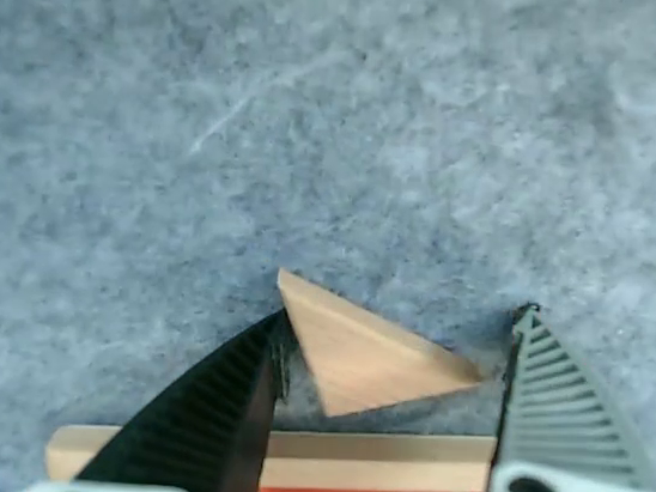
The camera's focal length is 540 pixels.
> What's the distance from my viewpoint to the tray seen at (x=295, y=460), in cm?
Approximately 12.2 centimetres.
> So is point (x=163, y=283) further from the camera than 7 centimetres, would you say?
Yes.
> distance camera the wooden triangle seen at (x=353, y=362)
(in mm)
Approximately 109 millimetres.
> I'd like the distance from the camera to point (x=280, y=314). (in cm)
Approximately 11.5 centimetres.
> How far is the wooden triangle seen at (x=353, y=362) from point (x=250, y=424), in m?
Approximately 0.024 metres.
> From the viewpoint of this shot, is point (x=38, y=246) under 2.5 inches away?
No.
